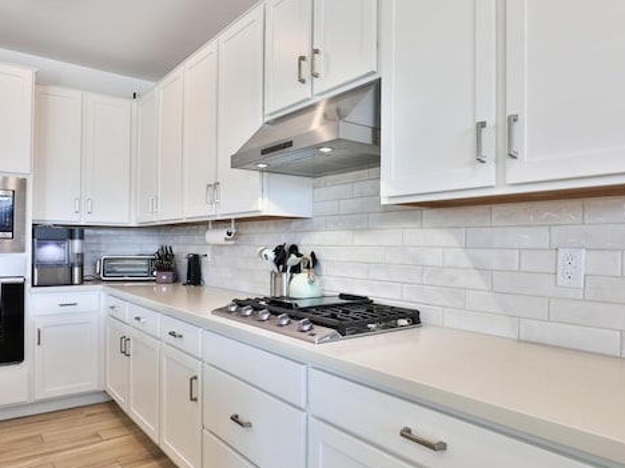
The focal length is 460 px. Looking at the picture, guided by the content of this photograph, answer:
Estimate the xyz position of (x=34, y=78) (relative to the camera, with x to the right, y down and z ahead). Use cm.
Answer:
(-191, -107, 313)

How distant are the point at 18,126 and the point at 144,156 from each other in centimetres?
84

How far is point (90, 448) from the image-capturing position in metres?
2.66

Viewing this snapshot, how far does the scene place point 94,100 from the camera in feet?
11.7

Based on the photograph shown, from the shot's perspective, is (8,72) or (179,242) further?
(179,242)

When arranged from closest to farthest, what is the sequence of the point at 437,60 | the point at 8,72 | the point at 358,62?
the point at 437,60
the point at 358,62
the point at 8,72

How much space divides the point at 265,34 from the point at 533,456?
2.01 metres

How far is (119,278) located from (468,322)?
285cm

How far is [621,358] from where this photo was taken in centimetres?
127

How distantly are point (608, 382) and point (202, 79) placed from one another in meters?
2.48

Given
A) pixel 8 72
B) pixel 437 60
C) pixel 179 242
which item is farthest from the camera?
pixel 179 242

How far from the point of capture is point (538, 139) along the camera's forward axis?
117cm

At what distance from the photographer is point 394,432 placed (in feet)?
3.66

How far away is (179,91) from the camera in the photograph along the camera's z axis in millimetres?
3005

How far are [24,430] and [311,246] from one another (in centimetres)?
229

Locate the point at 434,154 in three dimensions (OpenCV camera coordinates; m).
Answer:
(0.37, -0.24, 1.41)

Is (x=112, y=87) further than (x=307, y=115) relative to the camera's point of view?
Yes

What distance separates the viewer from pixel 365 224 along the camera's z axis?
2.06 meters

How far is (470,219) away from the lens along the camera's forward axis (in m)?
1.65

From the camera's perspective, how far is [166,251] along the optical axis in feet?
12.3

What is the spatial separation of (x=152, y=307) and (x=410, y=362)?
1.67 metres

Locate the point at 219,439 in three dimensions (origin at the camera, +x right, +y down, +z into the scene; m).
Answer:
(-0.38, 0.84, 1.85)
